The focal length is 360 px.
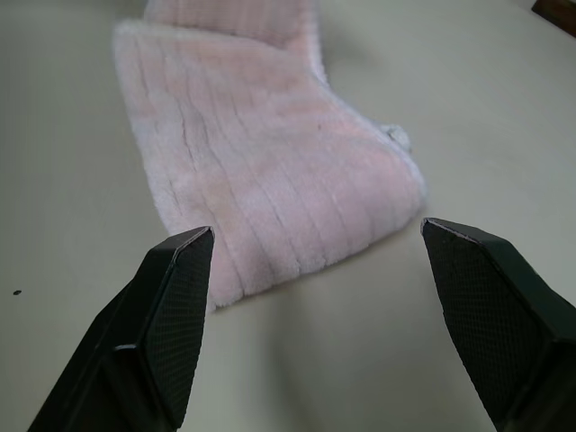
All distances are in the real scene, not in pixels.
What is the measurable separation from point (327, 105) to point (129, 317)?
177 millimetres

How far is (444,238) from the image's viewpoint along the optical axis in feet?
0.293

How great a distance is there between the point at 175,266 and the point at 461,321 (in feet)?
0.212

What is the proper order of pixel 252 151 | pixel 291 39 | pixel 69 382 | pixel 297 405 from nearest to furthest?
1. pixel 69 382
2. pixel 297 405
3. pixel 252 151
4. pixel 291 39

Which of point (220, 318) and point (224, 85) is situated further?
point (224, 85)

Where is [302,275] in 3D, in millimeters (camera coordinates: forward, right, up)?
(157, 8, -27)

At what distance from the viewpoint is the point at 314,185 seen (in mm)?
160

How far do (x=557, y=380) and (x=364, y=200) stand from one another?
0.110 m

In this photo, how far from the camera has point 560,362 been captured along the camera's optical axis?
0.186ft

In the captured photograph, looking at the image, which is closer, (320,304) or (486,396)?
(486,396)

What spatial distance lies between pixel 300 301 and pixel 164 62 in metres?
0.164

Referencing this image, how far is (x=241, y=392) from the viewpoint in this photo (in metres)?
0.128

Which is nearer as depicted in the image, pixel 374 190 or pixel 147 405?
pixel 147 405

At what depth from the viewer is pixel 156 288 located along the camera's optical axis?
0.214ft

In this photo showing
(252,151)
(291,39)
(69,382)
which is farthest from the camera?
(291,39)

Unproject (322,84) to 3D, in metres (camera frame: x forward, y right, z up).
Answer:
(0.227, 0.025, 0.084)

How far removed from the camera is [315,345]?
0.467 ft

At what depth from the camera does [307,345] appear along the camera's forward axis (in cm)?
14.2

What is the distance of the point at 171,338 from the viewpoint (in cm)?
6.7

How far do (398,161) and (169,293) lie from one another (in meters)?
0.138

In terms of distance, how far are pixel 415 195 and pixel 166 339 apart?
0.142 m

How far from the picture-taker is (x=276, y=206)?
0.505 ft

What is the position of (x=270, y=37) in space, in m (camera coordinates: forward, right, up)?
(0.241, -0.009, 0.122)
